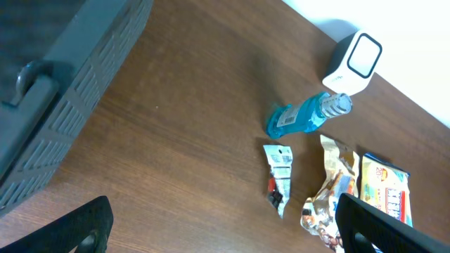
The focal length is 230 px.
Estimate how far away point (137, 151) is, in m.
0.374
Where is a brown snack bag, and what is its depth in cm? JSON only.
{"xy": [341, 158], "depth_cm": 48.7}
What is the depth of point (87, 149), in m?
0.348
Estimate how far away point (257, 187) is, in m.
0.446
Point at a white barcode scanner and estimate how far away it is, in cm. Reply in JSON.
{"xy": [356, 53], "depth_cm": 49.8}
